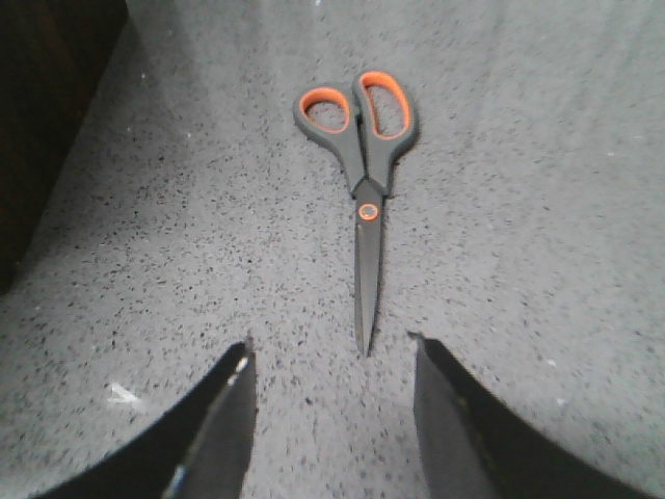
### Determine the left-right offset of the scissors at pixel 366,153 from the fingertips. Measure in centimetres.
right 2.1 centimetres

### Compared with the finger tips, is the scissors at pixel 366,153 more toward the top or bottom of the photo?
top

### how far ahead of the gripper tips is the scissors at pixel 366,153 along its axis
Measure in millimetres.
approx. 214 millimetres

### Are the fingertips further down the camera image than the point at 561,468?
no

